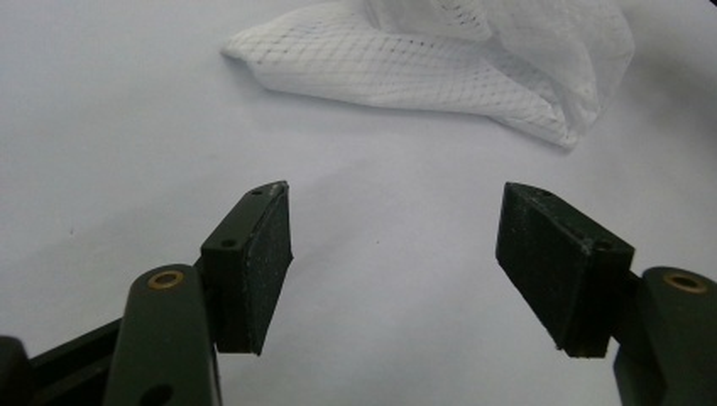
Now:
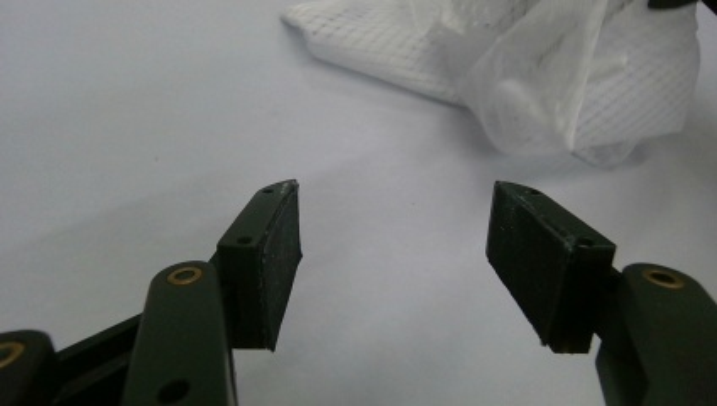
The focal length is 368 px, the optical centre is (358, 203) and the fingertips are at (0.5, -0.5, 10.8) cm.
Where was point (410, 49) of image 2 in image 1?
[369, 62]
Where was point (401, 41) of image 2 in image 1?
[359, 54]
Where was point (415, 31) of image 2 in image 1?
[372, 39]
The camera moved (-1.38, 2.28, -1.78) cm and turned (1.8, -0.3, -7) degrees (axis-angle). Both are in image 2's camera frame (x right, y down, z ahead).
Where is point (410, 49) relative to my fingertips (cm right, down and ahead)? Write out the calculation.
In image 1: (369, 62)
Lens distortion: small
With the camera's turn undone = (369, 62) rotated by (-1.8, 0.3, 7) degrees = (387, 78)
Parallax in y = 78 - 49 = 29 px
Pixels from centre = 78 - 203 = -125 px
Depth = (focal length * move down - pixels from centre * move ahead) / parallax = (368 * 2.28 - (-125) * (-1.78)) / 29 = (839.04 - 222.5) / 29 = 616.54 / 29 = 21.3 cm
Right of the camera = (x - centre x) * depth / focal length = (410 - 358) * 21.3 / 368 = 3.0 cm
Down from the camera = (y - centre y) * depth / focal length = (49 - 203) * 21.3 / 368 = -8.9 cm
From the fingertips = (right, down, depth) - fingertips = (3.0, -8.9, 21.3) - (0.5, -0.5, 10.8) = (2.5, -8.4, 10.5) cm
Between the fingers? no
